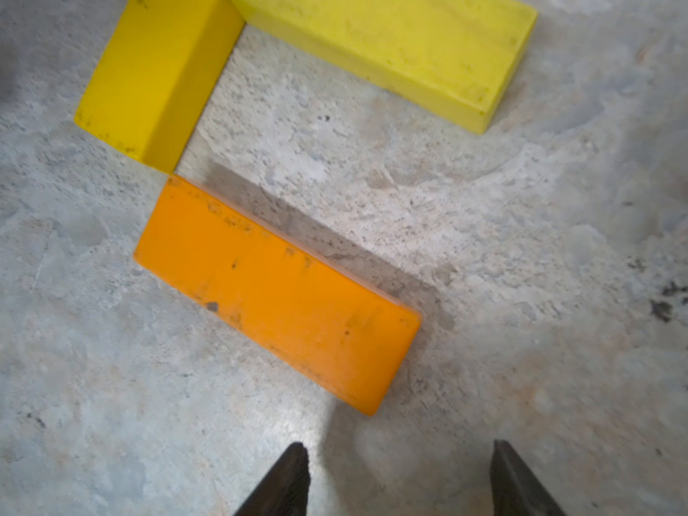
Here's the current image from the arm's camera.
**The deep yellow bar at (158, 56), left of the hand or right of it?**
With respect to the fingers, the deep yellow bar at (158, 56) is located on the left.

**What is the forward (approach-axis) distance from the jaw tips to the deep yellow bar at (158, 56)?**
Depth-wise, along the approach, the deep yellow bar at (158, 56) lies in front of the fingers by 6.1 cm.

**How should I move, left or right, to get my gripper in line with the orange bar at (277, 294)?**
Measured against the claw, the orange bar at (277, 294) lies left.

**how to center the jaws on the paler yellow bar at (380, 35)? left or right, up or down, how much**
The planar move that aligns the end effector with the paler yellow bar at (380, 35) is 0.5 cm left and 9.9 cm up.

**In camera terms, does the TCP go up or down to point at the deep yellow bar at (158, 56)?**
Per the wrist feed, pointing the jaws at the deep yellow bar at (158, 56) needs a move up.

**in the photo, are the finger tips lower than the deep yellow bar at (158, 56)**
Yes.

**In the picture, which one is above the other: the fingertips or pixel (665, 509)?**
In the picture, the fingertips are above pixel (665, 509).

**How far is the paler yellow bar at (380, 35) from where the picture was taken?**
The camera is separated from the paler yellow bar at (380, 35) by 9.6 cm.

